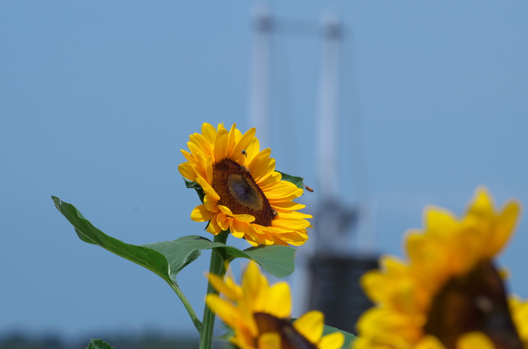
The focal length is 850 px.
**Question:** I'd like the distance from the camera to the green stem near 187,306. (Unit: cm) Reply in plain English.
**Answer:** Roughly 91.5 centimetres.

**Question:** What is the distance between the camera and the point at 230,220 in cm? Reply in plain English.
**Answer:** About 94.4 centimetres from the camera.

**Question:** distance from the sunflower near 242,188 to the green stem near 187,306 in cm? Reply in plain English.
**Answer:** I get 17.0 centimetres.

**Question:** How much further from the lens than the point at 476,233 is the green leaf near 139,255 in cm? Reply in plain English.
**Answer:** Roughly 33.5 centimetres farther from the camera.

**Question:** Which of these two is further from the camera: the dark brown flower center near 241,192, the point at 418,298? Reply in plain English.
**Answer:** The dark brown flower center near 241,192, I'd say.

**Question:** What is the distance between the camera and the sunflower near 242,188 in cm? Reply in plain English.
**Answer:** The sunflower near 242,188 sits about 101.4 centimetres away.

